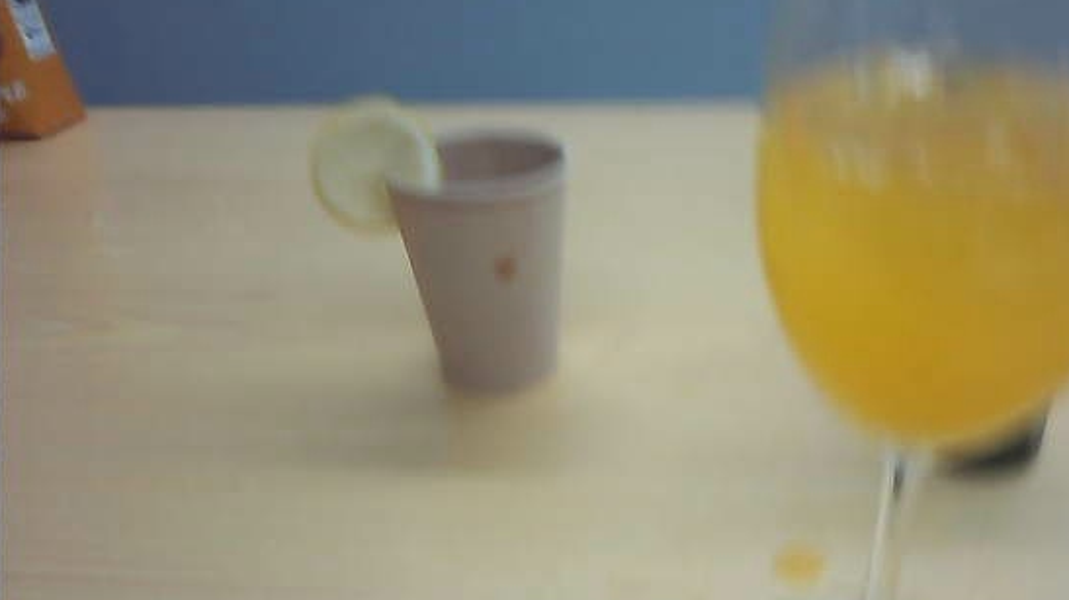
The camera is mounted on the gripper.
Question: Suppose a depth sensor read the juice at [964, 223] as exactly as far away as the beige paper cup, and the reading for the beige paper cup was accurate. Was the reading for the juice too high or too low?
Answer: Too high

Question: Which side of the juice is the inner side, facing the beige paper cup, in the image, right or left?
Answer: Left

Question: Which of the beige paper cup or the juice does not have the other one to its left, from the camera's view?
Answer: The beige paper cup

